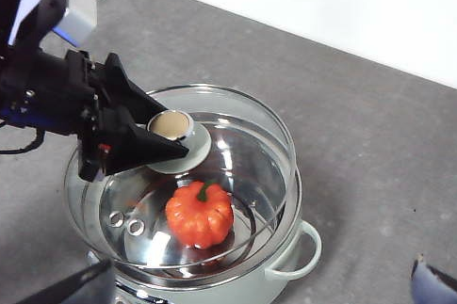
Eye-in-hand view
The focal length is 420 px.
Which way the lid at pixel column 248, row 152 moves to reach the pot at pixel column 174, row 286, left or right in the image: left.
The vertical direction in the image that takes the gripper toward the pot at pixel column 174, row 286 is down.
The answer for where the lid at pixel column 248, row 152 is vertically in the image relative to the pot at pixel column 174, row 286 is up.
